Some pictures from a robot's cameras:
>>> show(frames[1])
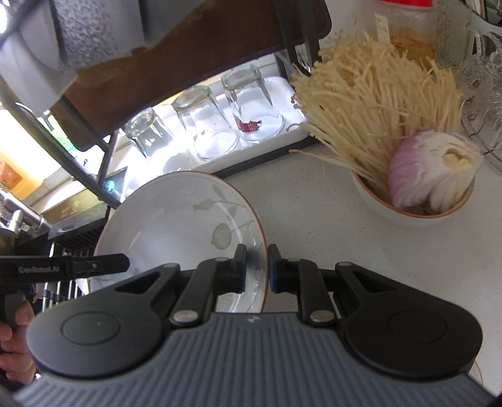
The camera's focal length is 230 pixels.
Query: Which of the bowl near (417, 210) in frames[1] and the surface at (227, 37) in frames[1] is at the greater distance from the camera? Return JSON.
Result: {"result": "surface at (227, 37) in frames[1]"}
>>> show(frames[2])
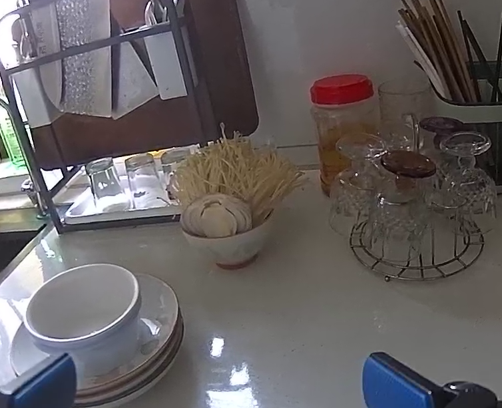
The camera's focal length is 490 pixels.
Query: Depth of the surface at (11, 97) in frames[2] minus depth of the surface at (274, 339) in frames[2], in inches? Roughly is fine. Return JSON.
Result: {"result_in": 7}
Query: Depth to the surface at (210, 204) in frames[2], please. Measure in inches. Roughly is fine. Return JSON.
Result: {"result_in": 22}
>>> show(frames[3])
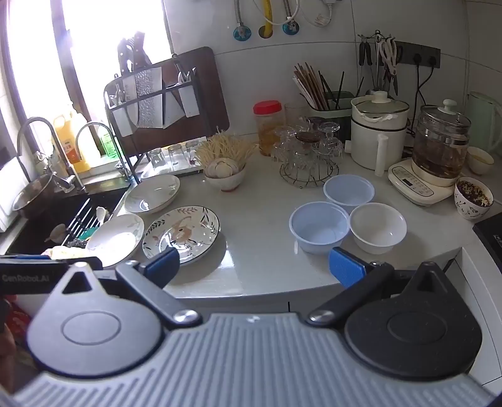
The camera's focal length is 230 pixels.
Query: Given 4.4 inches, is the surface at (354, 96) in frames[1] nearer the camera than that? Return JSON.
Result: {"result": false}
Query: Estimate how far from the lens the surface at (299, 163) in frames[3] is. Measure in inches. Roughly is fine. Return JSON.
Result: {"result_in": 22}
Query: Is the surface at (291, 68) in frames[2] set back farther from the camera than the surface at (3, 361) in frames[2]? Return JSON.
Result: {"result": true}
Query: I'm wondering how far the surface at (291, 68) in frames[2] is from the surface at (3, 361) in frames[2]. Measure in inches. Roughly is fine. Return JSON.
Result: {"result_in": 23}
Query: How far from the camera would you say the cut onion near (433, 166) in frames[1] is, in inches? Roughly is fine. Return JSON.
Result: {"result_in": 4}
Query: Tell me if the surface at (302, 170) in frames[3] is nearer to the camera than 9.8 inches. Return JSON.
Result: {"result": false}
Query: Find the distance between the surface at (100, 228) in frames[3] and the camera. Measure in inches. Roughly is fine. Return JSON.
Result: {"result_in": 21}
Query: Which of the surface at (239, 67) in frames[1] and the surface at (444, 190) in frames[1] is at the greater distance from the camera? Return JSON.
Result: {"result": "surface at (239, 67) in frames[1]"}
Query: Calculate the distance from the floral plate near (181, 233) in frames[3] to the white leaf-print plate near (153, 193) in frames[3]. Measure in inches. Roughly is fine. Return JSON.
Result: {"result_in": 9}
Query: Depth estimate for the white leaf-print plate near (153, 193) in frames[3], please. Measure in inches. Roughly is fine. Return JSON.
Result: {"result_in": 27}
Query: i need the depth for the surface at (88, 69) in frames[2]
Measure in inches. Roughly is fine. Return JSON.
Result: {"result_in": 26}
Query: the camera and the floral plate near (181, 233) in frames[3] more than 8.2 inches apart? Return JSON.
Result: {"result": true}
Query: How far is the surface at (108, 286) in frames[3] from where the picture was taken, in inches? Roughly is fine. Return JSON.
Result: {"result_in": 3}
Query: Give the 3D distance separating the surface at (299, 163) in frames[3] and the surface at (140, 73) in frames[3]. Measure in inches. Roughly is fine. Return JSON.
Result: {"result_in": 20}
